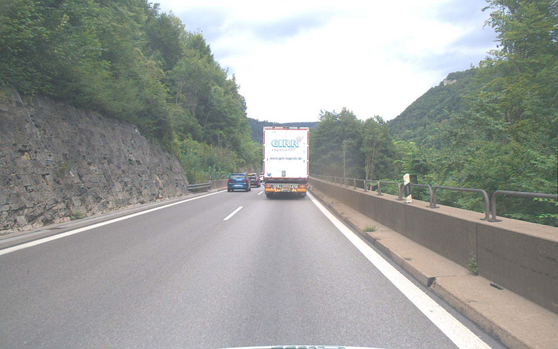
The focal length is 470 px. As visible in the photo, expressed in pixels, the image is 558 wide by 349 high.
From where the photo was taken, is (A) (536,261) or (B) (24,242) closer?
(A) (536,261)

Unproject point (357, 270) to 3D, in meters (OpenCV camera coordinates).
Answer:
(1.19, 1.51, 7.55)

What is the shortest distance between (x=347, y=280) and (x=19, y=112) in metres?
11.5

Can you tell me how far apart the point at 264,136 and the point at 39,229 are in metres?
14.5

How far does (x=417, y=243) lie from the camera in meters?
9.19

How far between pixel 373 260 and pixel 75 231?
7.59 m

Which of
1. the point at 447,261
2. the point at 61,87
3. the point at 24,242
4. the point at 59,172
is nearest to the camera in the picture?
the point at 447,261

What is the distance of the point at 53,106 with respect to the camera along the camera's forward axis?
16.1m

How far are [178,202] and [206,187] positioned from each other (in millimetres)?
13426

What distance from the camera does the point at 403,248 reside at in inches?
349

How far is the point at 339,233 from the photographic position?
12.2 m

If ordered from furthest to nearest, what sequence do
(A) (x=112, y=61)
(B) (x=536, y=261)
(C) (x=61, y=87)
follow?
(A) (x=112, y=61), (C) (x=61, y=87), (B) (x=536, y=261)

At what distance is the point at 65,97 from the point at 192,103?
63.4m

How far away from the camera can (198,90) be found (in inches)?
3056

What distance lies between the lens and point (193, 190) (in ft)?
112

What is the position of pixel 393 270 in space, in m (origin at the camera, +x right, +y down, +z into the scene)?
(1.77, 1.52, 7.58)

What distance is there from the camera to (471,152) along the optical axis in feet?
75.8

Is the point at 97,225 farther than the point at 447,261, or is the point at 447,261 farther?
the point at 97,225

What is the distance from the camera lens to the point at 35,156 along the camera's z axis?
538 inches

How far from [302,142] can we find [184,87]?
53711mm

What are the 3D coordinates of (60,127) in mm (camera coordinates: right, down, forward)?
(-7654, -1456, 16103)

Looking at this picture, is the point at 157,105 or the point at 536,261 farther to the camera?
the point at 157,105

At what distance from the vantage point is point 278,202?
24707mm
